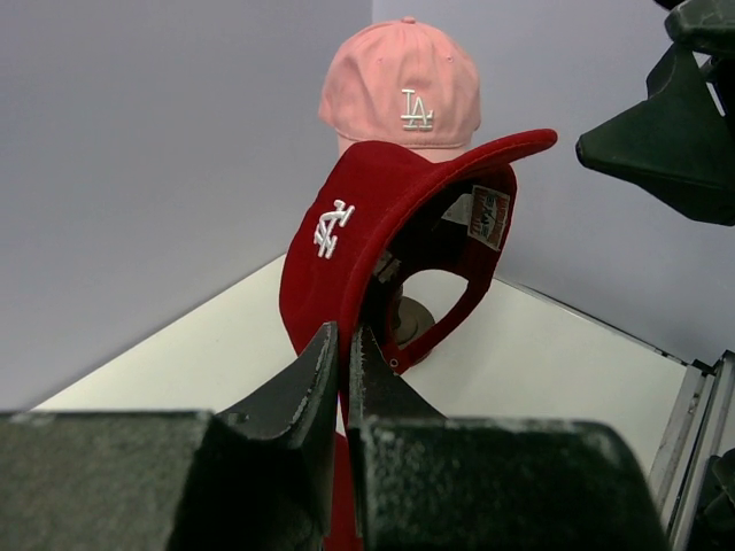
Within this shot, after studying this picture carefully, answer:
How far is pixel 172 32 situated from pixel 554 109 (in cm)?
56.2

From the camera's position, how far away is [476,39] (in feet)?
2.395

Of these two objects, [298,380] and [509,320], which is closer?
[298,380]

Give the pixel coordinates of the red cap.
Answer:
[368,218]

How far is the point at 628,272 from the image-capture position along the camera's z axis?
0.758m

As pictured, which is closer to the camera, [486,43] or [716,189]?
[716,189]

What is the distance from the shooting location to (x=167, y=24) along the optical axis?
1.838 ft

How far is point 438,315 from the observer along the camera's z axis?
2.588 ft

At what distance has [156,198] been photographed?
2.144ft

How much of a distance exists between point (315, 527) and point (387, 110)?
419mm

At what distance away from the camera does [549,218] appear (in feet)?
2.641

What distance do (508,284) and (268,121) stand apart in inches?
20.77

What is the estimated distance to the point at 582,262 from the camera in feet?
2.643

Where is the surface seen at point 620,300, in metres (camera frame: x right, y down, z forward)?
(0.453, 0.034, 0.794)

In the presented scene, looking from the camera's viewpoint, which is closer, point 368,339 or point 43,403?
point 368,339

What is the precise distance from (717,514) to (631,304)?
368mm

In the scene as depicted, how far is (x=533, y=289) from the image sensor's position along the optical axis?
2.951 feet

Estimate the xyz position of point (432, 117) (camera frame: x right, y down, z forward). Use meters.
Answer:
(0.065, -0.158, 0.436)
